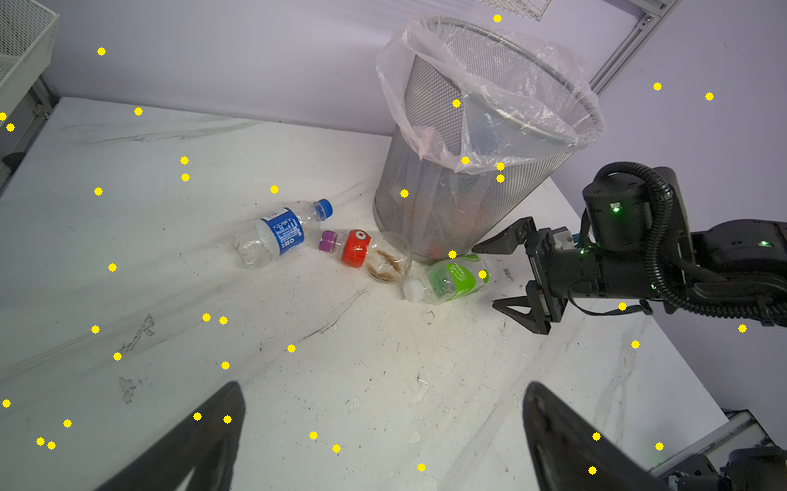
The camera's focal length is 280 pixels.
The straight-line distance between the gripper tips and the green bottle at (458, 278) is 35.2 centimetres.
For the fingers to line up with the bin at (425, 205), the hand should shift 6.2 centimetres right.
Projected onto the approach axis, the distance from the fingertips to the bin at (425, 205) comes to 32.1 centimetres.
